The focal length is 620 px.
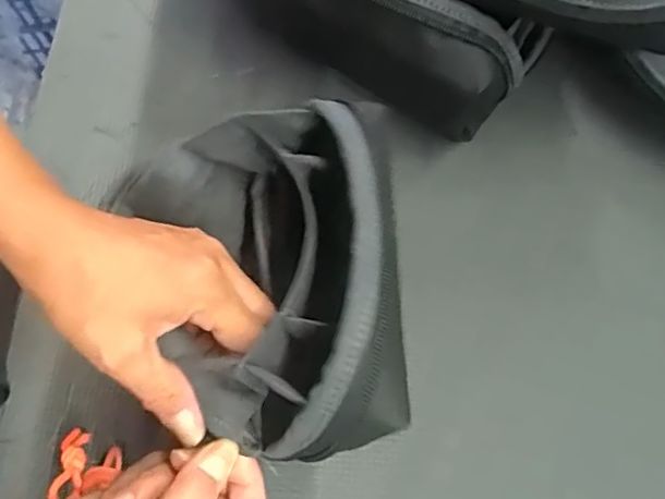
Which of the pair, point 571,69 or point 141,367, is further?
point 571,69

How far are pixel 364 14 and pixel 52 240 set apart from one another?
0.652 ft

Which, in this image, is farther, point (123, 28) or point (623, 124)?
point (123, 28)

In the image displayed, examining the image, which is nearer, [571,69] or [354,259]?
[354,259]

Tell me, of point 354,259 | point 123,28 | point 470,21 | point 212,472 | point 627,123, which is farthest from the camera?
point 123,28

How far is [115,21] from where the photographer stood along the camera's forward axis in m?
0.465

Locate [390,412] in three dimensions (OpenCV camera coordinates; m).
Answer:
(0.022, 0.062, 0.234)

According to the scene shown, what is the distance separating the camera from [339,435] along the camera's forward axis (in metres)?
0.247

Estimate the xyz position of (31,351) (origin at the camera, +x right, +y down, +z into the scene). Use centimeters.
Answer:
(-18.0, 6.1, 37.0)

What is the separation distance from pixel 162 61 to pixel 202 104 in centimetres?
5.1

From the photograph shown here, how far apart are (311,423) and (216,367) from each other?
0.052 meters

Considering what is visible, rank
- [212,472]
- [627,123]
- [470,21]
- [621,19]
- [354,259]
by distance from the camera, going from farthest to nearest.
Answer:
[627,123]
[470,21]
[621,19]
[212,472]
[354,259]

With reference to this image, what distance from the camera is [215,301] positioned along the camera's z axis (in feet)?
0.830

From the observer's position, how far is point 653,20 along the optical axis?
29.3 centimetres

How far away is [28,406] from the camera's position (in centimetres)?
36.1

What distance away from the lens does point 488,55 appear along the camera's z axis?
0.325m

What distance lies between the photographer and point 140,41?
1.516ft

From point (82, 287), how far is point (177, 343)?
51 millimetres

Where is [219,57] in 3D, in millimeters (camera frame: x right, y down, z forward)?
(-83, -141, 455)

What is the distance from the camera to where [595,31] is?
0.312m

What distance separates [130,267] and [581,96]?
327 millimetres

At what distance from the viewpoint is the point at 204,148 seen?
319 mm

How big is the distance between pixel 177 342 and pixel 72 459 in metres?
0.096
